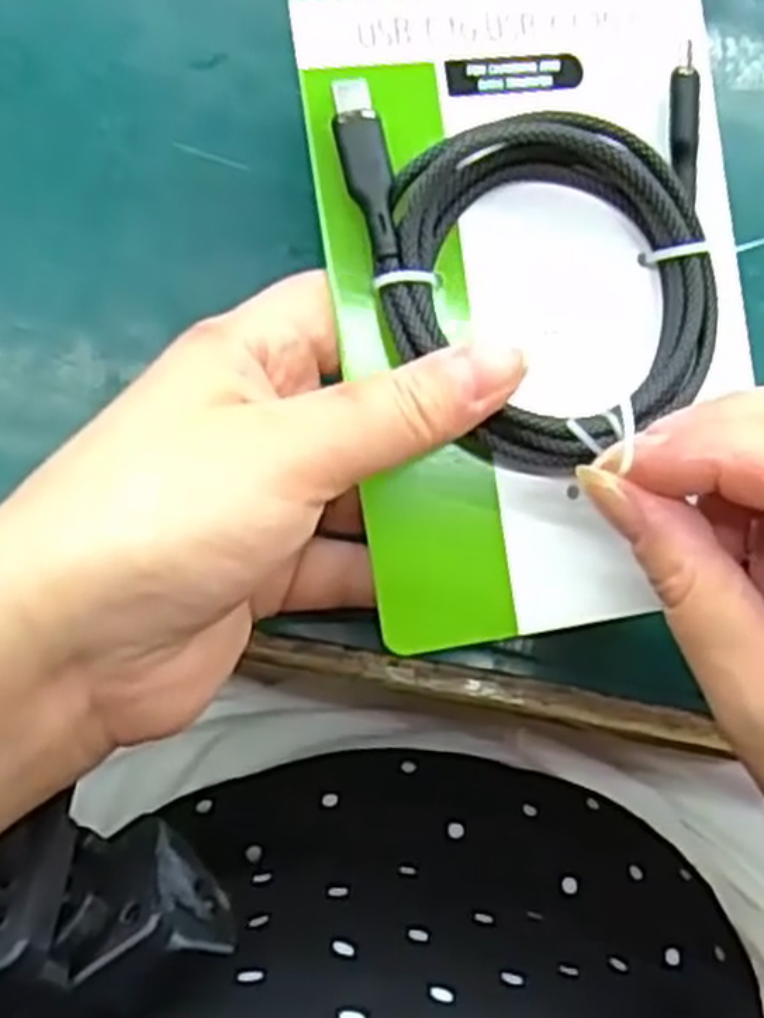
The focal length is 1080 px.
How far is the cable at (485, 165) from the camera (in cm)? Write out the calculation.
Edge pixels: (539, 110), (539, 476)
Physical span ≈ 8.4 cm
Span in the image = 476 − 110 = 366 px
Distance from the camera = focal length × physical span ÷ span in the image = 1080 × 8.4 ÷ 366 = 24.8 cm
